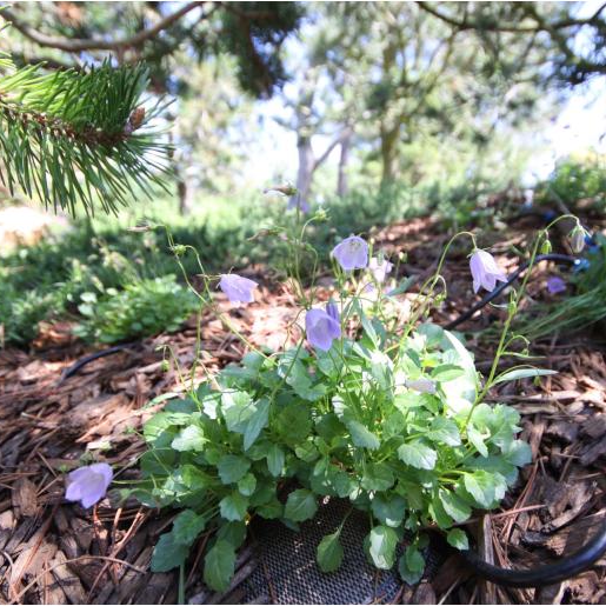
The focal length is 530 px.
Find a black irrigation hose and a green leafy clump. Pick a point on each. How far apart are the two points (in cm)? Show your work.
Black irrigation hose: at (568, 560), depth ≈ 32.7 cm
Green leafy clump: at (332, 448), depth ≈ 37.1 cm
Gap across the image ≈ 15.7 cm
Depth gap = 37.1 - 32.7 = 4.4 cm
Distance = √(gap across the image² + depth gap²) = √(15.7² + 4.4²) = 16.3 cm
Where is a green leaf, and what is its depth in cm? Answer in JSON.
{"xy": [521, 374], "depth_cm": 36.6}
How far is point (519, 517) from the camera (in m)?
0.402
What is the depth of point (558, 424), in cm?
46.7
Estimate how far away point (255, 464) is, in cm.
37.7
